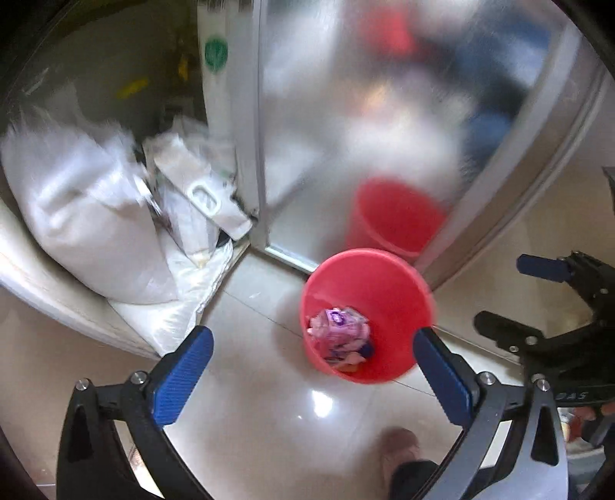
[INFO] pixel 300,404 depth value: 44.5 cm.
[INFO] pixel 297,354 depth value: 50.1 cm.
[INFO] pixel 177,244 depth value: 41.8 cm.
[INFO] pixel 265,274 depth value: 58.5 cm.
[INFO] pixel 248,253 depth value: 60.6 cm.
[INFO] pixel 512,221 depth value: 22.7 cm.
